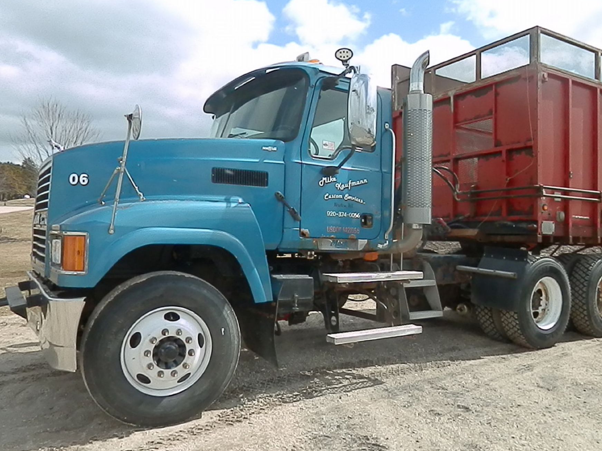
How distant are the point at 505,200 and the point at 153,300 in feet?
14.4

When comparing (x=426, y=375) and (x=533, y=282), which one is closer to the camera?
(x=426, y=375)

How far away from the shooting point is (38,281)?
4071 millimetres

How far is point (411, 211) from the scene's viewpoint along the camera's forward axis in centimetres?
503

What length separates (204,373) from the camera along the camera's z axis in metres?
3.75

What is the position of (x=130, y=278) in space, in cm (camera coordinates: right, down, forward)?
(-127, 40, 386)

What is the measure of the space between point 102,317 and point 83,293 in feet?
1.24

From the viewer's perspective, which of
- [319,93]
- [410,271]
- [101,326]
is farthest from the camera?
[410,271]

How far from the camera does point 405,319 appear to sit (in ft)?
16.9

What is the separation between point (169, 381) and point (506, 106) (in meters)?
4.93

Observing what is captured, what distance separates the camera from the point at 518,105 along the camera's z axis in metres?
6.00

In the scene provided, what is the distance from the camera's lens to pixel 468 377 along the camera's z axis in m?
4.78

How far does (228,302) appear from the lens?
13.5 feet

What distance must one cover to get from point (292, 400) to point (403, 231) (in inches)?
79.7

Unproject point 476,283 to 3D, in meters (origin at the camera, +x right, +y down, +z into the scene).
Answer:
(2.11, 0.70, 6.15)

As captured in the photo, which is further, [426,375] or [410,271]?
[410,271]

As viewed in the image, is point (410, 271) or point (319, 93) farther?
point (410, 271)

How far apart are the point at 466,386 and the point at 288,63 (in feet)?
10.9

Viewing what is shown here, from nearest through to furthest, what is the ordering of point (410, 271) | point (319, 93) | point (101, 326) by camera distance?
point (101, 326) < point (319, 93) < point (410, 271)

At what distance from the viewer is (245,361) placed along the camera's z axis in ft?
17.0

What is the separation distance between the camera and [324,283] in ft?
16.2

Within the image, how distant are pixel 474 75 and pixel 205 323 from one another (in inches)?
196

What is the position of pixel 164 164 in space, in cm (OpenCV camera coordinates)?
(-110, -50, 417)
